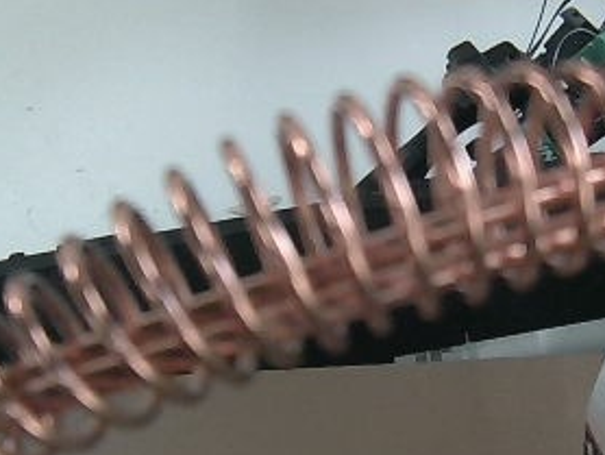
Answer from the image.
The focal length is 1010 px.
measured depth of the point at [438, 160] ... 9.3 centimeters
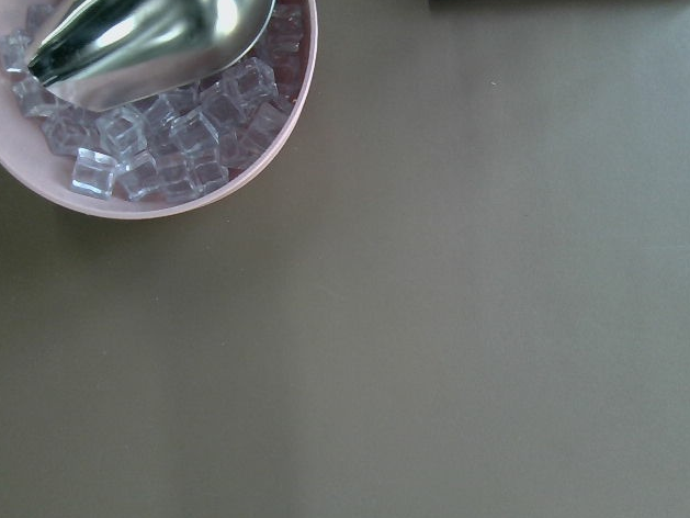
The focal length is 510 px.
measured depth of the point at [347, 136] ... 36.5 centimeters
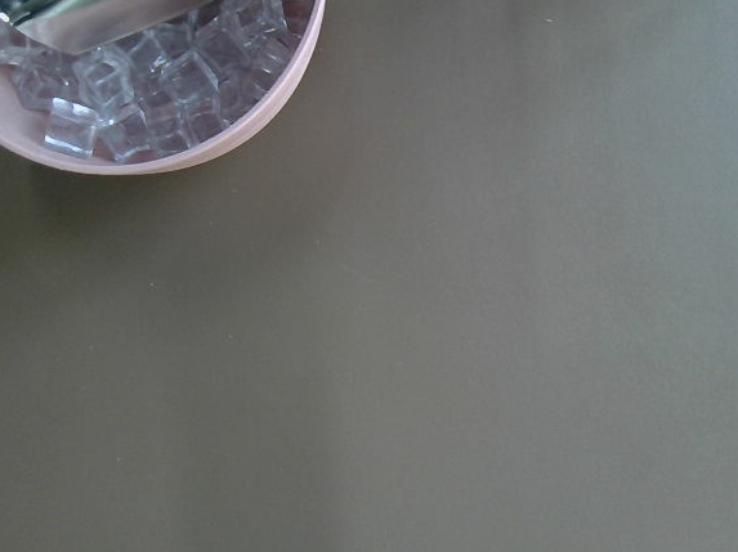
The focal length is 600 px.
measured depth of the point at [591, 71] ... 35.1 centimeters
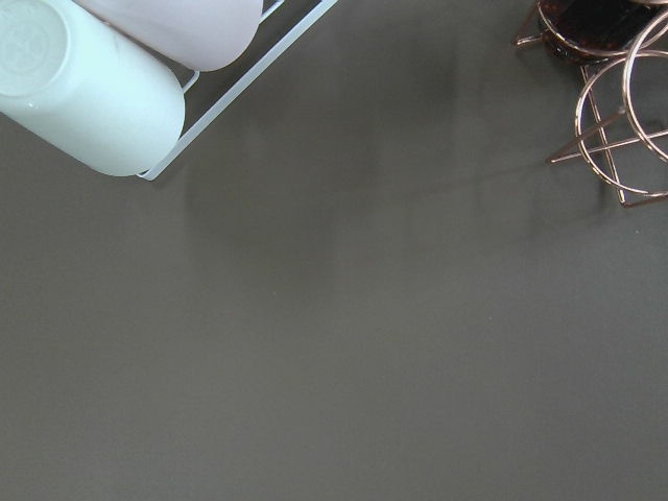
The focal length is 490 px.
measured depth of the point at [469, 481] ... 34.7 centimeters
